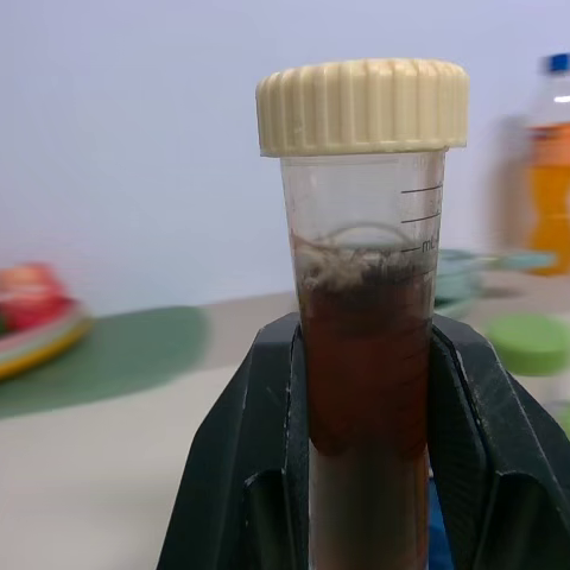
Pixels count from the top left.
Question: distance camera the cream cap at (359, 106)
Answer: approx. 6 cm

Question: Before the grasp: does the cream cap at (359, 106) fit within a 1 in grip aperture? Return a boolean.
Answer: true

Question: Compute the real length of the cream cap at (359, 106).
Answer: approx. 3 cm

